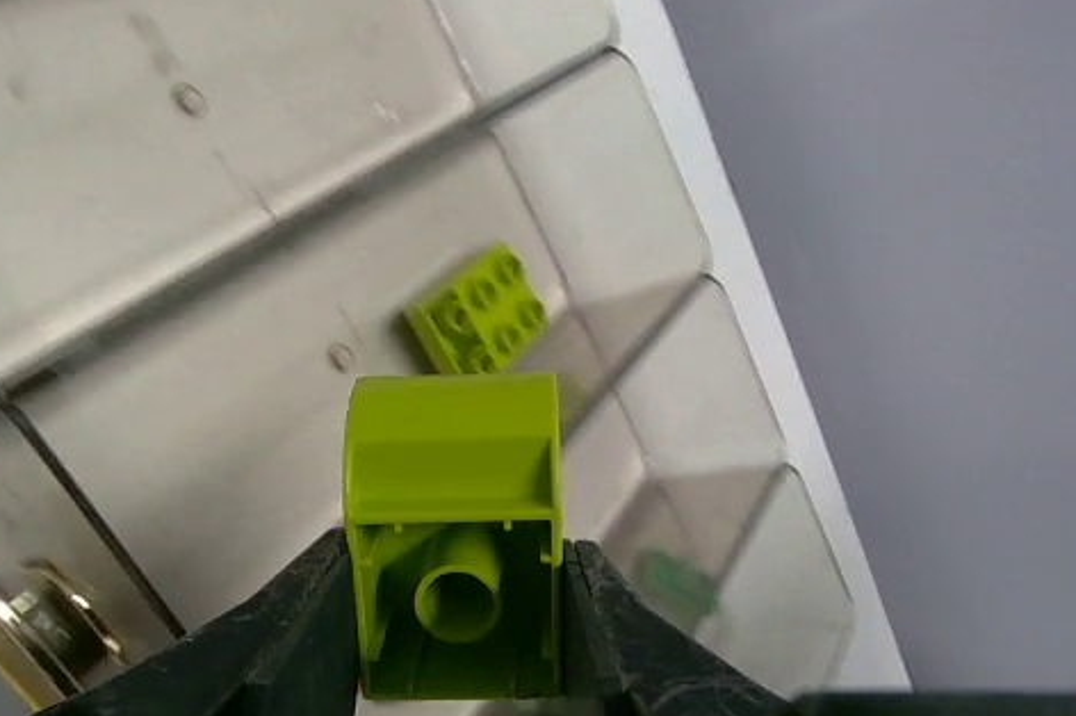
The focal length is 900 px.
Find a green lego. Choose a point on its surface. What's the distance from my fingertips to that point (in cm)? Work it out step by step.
Where the fingertips would meet: at (463, 556), depth ≈ 14.9 cm
Green lego: at (454, 505), depth ≈ 13.1 cm
Ahead = object depth - fingertip depth = 13.1 - 14.9 = -1.8 cm
Right of the fingertips ≈ -0.1 cm
Down from the fingertips ≈ -1.0 cm
Straight-line distance = sqrt(ahead^2 + right^2 + down^2) = sqrt((-1.8)^2 + (-0.1)^2 + (-1.0)^2) = 2.1 cm
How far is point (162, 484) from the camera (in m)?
0.22
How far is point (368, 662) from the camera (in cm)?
13.7
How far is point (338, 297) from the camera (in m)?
0.26
